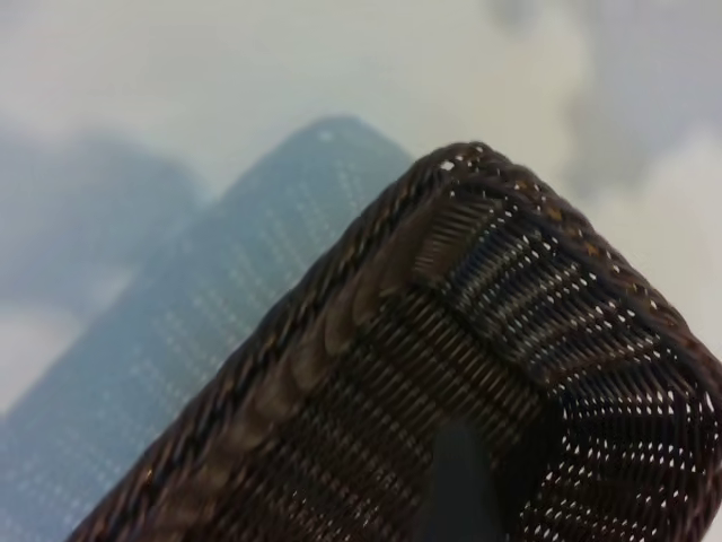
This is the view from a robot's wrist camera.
1. Compute the depth of pixel (534, 482) in camera coordinates. Use centimetres. Just the number.
34.7
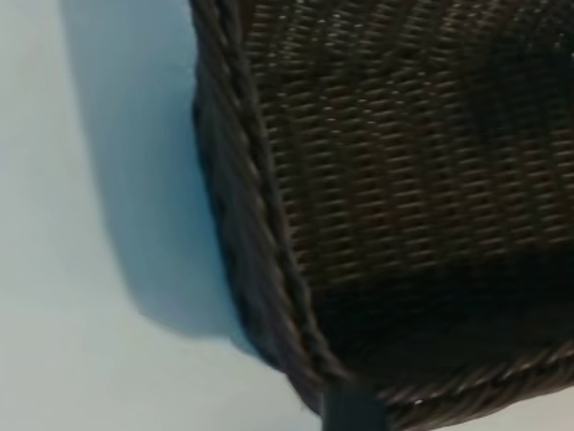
2. Compute the depth of pixel (407, 267) in camera coordinates. Use centimetres. Just the number.
39.9
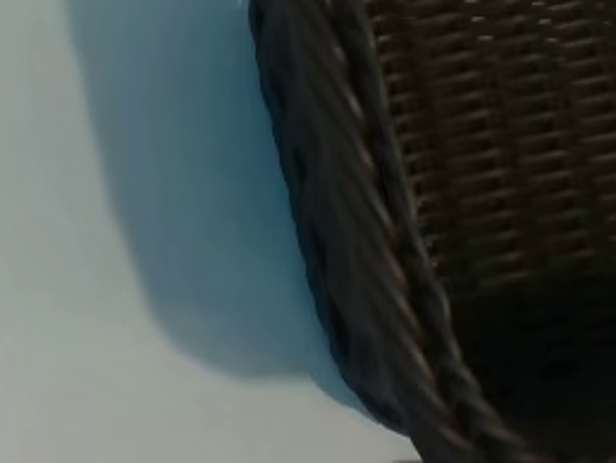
3. Compute the depth of pixel (466, 120) in camera coordinates. Use centimetres. Just the number.
38.9
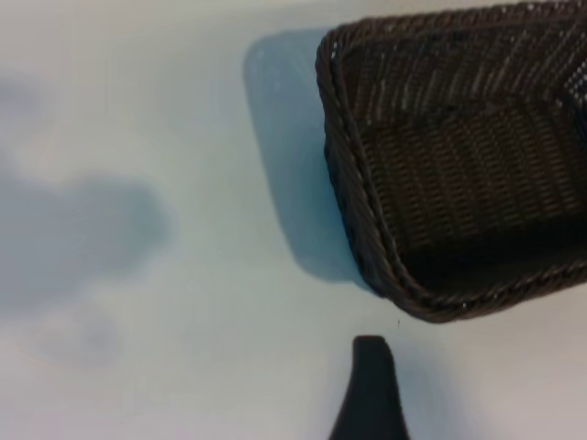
4. Compute the depth of pixel (383, 282) in camera coordinates. Use centimetres. Just the number.
30.2
